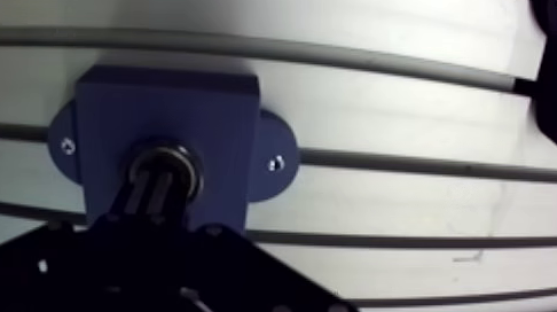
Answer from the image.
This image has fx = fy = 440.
Question: Estimate the distance between the camera and the spot at pixel (503, 70). Give it in millimetres.
Answer: 196

Question: Measured from the camera, is the spot at pixel (549, 188) farther than the spot at pixel (345, 85)? Return a boolean.
Answer: True

Question: Is the spot at pixel (550, 255) less than 600 millimetres away from where the picture was taken? Return a boolean.
Answer: True

